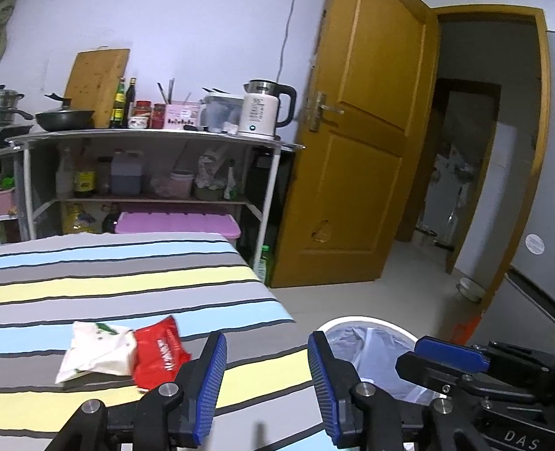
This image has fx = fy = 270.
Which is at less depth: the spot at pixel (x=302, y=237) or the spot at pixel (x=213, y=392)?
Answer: The spot at pixel (x=213, y=392).
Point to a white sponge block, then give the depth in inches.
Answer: Can't see any white sponge block.
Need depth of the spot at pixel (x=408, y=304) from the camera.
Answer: 58.7 inches.
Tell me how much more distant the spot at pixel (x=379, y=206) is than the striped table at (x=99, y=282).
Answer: 44.6 inches.
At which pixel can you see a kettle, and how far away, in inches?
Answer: (x=262, y=108), 36.3 inches
